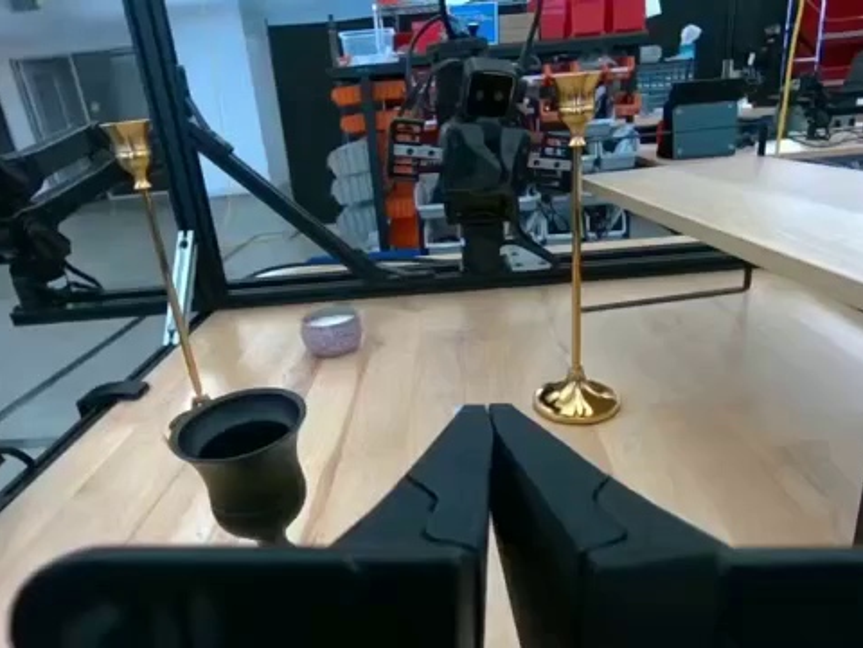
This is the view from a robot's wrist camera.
Query: Would a person facing the camera need to reach to their right to get the black cup at pixel (236,434)?
Result: yes
Query: If this photo were flipped horizontally, which side would the gold holder at pixel (576,402) be on, left or right?
Result: left
Query: With only the camera's flash lighting them and equally reflective surfaces, which should I tell someone will look brighter, the purple-patterned candle cup at pixel (331,324) or the black cup at pixel (236,434)?
Result: the black cup
Query: In a list sorted by decreasing x-coordinate, would an object exactly at the image centre come before or after the gold holder at pixel (576,402)?
Result: after
